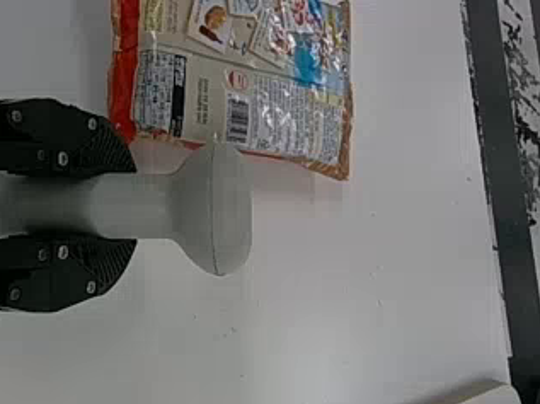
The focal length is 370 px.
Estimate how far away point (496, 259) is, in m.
1.785
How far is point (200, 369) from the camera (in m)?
0.279
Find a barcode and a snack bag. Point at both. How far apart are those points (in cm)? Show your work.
Barcode: at (237, 106), depth ~ 27.3 cm
Snack bag: at (230, 72), depth ~ 27.3 cm
Offset across the image ~ 2.6 cm
Depth offset = 27.3 - 27.3 = 0.0 cm
Distance = sqrt(offset across the image**2 + depth offset**2) = sqrt(2.6**2 + 0.0**2) = 2.6 cm
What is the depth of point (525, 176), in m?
2.037
